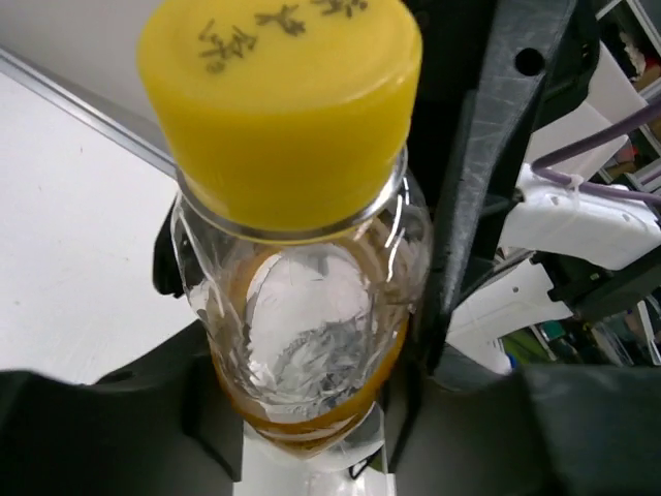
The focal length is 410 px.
In terms of distance to the camera, which is greater: the surface at (196, 270) or the surface at (165, 319)?

the surface at (165, 319)

Which object lies further away from the lens, the surface at (500, 321) or the surface at (168, 405)?

the surface at (500, 321)

What's the camera depth reading for the surface at (126, 357) in inches?

about 16.8 in

